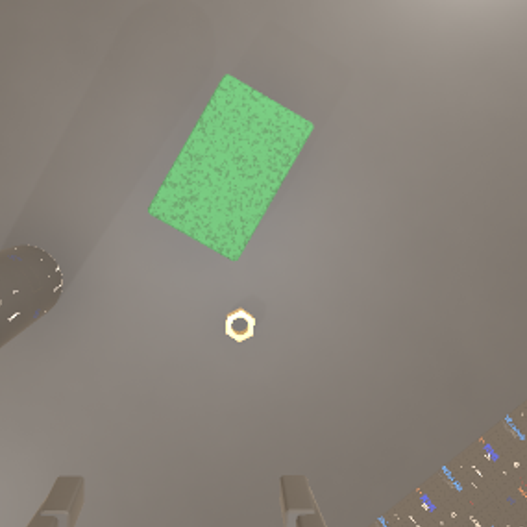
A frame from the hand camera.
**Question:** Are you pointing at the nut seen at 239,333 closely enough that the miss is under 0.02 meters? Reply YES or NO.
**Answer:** NO

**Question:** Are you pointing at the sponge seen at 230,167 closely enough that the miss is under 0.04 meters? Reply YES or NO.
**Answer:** NO

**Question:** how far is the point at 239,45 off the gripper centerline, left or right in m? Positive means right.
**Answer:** 0.022

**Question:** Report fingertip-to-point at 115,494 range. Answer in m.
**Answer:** 0.313

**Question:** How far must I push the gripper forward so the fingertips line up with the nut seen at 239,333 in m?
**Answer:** 0.261

